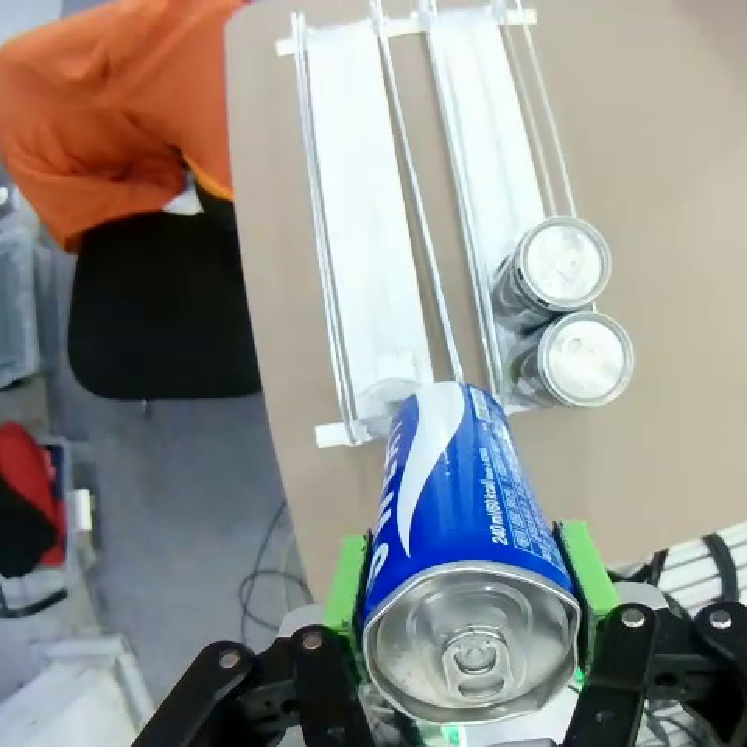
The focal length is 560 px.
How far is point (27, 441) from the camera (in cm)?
109.9
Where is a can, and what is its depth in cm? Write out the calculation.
Position in the image: (556, 273)
Endpoints: (531, 231), (565, 311)
Span in pixels = √((565 - 531)² + (311 - 231)²) = 87 px
Real span ≈ 5.1 cm
Distance = focal length × real span / span in pixels = 560 × 5.1 / 87 = 32.8 cm
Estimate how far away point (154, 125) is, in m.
0.76
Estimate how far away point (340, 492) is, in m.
0.45
